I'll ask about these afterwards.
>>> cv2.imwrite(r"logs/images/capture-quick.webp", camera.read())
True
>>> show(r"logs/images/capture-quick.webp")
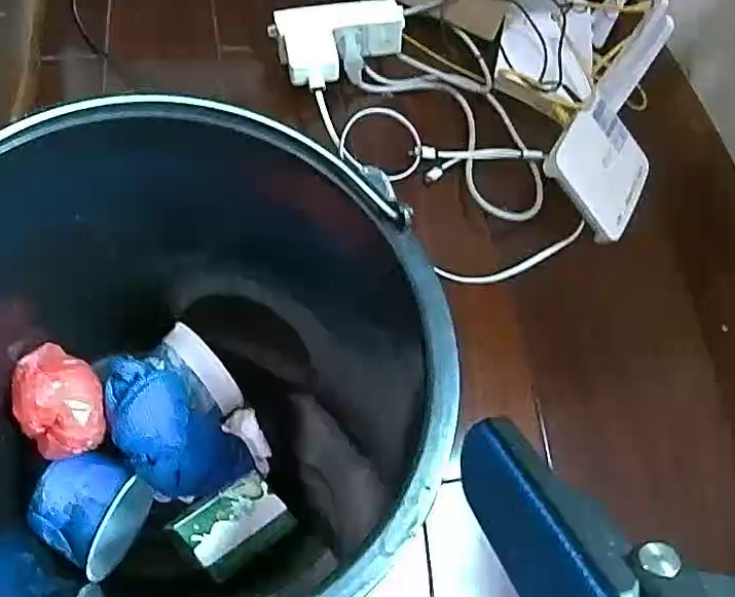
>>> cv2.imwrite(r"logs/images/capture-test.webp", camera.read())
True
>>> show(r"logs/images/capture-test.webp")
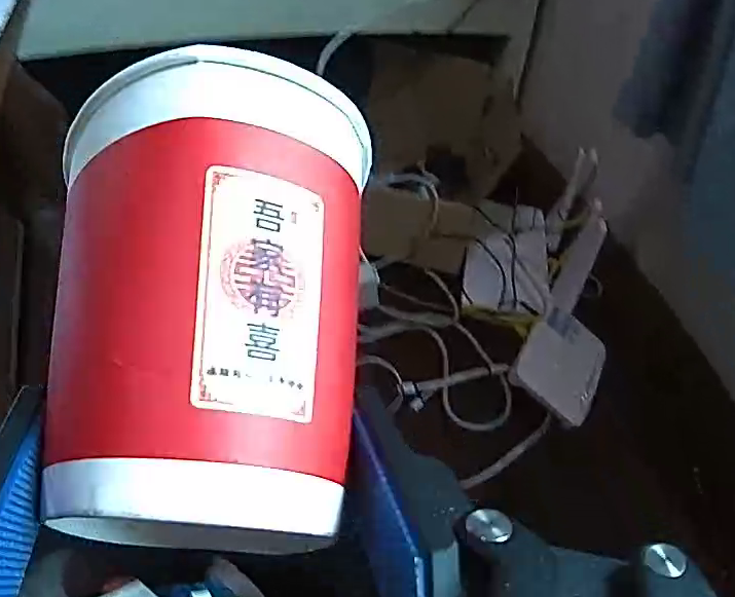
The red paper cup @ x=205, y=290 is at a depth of 9cm.
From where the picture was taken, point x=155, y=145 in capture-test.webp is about 10cm away.
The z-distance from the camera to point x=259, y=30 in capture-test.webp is 80cm.
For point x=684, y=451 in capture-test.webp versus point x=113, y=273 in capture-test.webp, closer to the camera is point x=113, y=273 in capture-test.webp.
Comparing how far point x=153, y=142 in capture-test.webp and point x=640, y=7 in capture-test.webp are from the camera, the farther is point x=640, y=7 in capture-test.webp.
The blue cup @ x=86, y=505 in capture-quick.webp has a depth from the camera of 33cm.
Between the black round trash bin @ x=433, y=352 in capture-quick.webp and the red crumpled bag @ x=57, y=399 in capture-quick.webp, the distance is 23cm.
